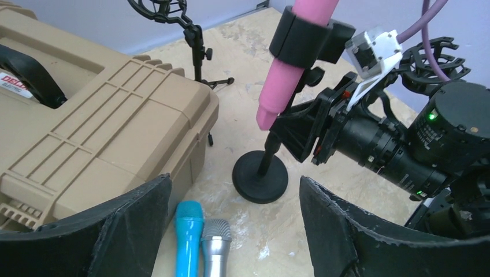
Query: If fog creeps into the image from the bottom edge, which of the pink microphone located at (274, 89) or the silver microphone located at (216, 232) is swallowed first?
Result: the silver microphone
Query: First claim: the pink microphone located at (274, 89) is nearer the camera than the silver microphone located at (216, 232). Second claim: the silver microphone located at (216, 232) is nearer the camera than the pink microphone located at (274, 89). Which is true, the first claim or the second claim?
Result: the first claim
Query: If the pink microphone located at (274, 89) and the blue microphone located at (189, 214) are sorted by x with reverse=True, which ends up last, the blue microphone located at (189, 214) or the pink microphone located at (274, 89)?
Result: the blue microphone
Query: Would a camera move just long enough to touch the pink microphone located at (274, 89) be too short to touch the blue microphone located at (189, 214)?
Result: yes
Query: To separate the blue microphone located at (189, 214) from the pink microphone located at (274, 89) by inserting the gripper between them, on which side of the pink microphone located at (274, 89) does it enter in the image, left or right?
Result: left
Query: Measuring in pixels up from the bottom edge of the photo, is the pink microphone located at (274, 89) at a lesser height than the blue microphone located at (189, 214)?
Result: no
